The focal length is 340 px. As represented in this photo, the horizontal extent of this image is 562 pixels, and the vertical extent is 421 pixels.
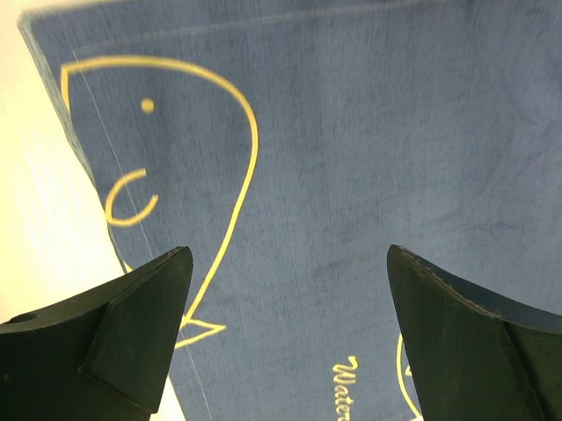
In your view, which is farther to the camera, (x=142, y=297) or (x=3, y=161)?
(x=3, y=161)

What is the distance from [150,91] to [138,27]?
0.108ft

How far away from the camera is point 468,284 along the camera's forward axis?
98 mm

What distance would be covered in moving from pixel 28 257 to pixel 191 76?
15.1cm

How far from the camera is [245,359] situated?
0.285m

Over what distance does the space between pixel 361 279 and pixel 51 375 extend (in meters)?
0.249

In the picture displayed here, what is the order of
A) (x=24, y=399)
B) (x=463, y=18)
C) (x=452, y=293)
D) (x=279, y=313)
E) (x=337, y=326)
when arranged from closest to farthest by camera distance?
(x=24, y=399) → (x=452, y=293) → (x=463, y=18) → (x=279, y=313) → (x=337, y=326)

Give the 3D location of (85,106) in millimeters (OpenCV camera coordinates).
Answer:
(-109, -58, 191)

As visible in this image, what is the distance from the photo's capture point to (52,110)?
0.189 m

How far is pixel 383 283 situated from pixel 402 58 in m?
0.178

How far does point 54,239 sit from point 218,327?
12.9cm

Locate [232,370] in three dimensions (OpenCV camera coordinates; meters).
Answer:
(-0.040, 0.134, 0.286)

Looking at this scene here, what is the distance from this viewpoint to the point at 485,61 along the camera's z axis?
24.3cm

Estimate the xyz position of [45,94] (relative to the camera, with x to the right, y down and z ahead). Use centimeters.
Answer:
(-12.7, -6.3, 18.5)

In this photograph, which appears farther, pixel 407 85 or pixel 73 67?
pixel 407 85

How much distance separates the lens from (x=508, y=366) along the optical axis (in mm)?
66

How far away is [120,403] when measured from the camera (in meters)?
0.089

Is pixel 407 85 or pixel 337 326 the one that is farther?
pixel 337 326

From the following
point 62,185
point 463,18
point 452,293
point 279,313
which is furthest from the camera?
point 279,313

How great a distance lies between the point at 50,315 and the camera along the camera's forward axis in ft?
0.252

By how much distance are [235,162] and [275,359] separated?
17.5cm

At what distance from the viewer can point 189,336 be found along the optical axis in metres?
0.263

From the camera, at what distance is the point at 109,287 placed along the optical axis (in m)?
0.097
